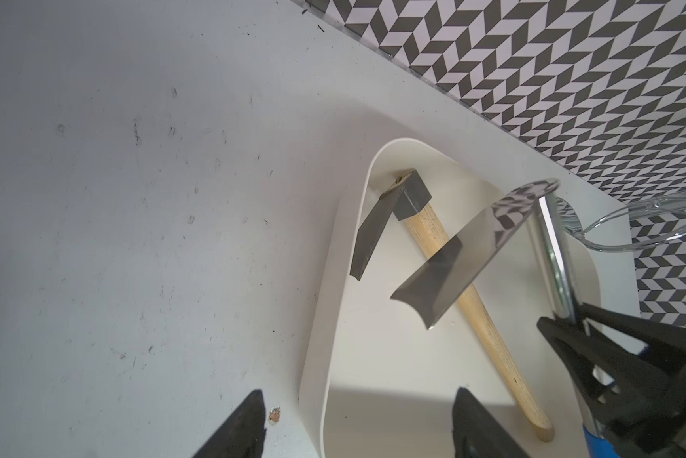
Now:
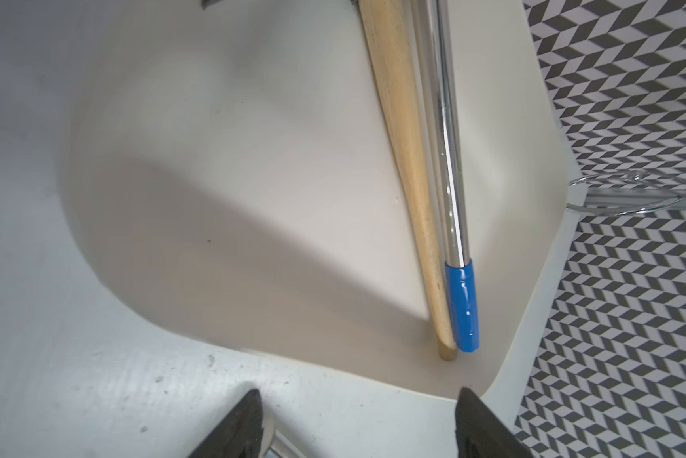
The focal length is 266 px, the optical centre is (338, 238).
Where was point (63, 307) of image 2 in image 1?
hidden
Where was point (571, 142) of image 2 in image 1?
[586, 177]
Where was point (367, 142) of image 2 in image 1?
[404, 260]
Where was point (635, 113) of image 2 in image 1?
[634, 142]
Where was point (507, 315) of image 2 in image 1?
hidden
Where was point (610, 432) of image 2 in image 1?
out of view
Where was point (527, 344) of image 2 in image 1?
hidden
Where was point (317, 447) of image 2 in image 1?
out of view
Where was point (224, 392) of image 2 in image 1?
out of view
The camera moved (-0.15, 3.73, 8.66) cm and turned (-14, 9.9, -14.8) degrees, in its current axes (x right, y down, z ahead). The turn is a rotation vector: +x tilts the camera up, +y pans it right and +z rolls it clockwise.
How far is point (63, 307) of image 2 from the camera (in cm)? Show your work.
Same point in image 1: hidden, so can't triangulate
Depth by eye ≈ 13.4 cm
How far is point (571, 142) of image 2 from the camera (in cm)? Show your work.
Same point in image 1: (586, 177)
Lens distortion: small
Without the rotation = (586, 177) rotated by (14, -9.9, 14.8) degrees = (536, 175)
Disparity in x = 536 - 571 = -35 px
Pixels from centre = 536 - 338 = 198 px
Depth = (focal length * move right - pixels from centre * move ahead) / disparity = (266 * (-0.15) - 198 * 8.66) / (-35) = (-39.9 - 1714.68) / (-35) = -1754.58 / (-35) = 50.1 cm
